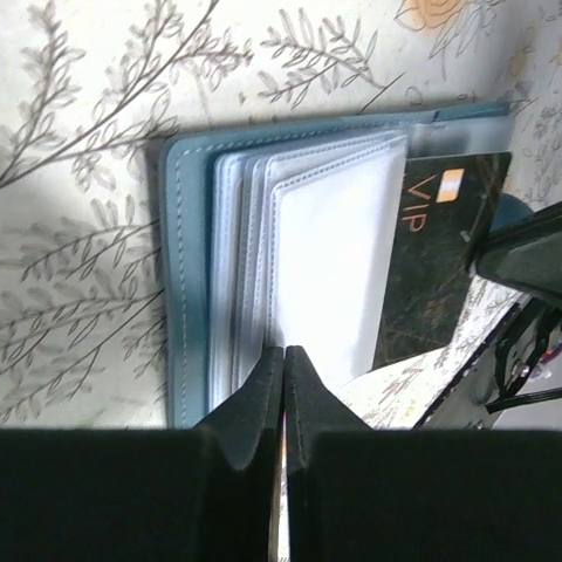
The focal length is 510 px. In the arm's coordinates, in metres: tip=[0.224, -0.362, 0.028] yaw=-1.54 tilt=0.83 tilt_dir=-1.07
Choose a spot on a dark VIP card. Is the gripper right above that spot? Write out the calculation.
Dark VIP card: at (453, 184)
Going straight down, the gripper lands at: (247, 325)
Gap right in the picture ≈ 0.070 m
Gap up in the picture ≈ 0.036 m
Picture right, in the arm's axes = (cos(yaw), sin(yaw)) = (cos(-1.54), sin(-1.54)) = (0.031, -1.000)
Picture up, in the arm's axes = (-sin(yaw), cos(yaw)) = (1.000, 0.031)
Move = gap right * picture right + gap up * picture up = 0.070 * (0.031, -1.000) + 0.036 * (1.000, 0.031) = (0.038, -0.069) m
Target = tip + move = (0.224, -0.362) + (0.038, -0.069) = (0.262, -0.431) m
Length of the move = sqrt(0.038^2 + (-0.069)^2) = 0.079 m
Lined up (within 0.02 m)? 0.079 >= 0.02, so no
